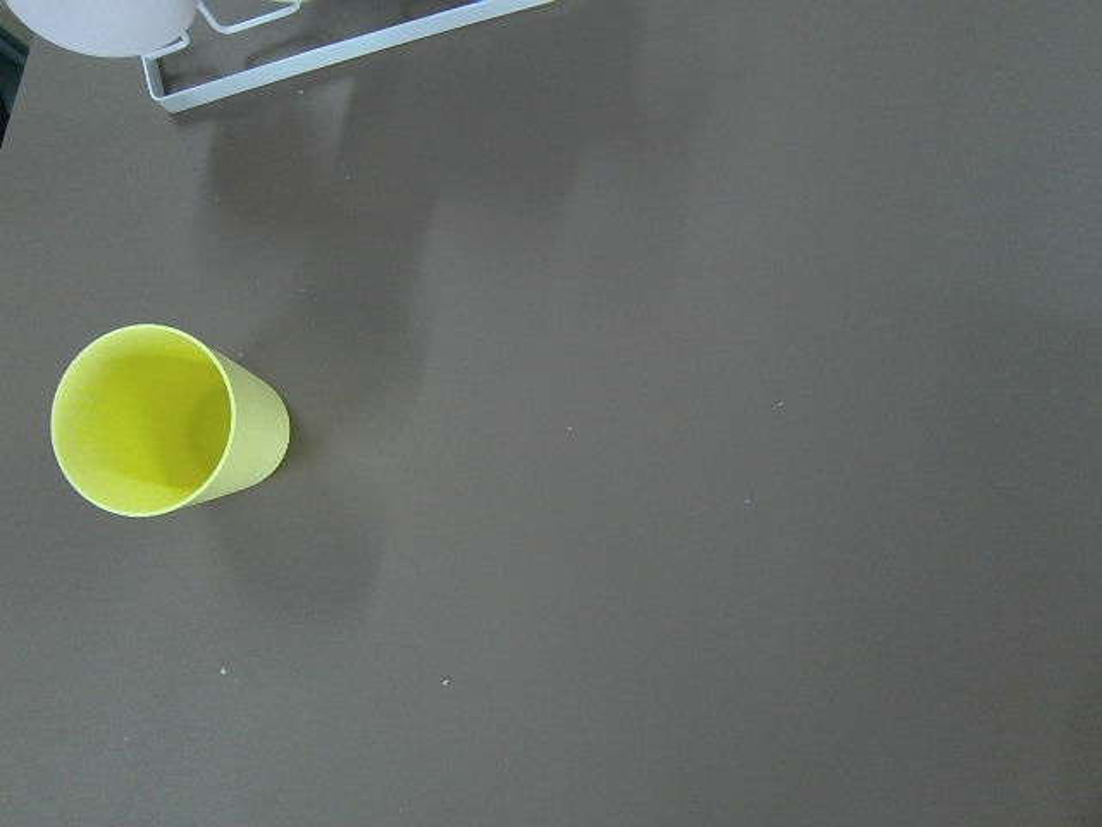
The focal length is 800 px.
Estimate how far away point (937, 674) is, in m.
0.36
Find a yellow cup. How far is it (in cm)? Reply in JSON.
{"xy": [166, 417], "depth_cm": 37.5}
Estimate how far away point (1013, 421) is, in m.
0.37
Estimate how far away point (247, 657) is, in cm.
38.5
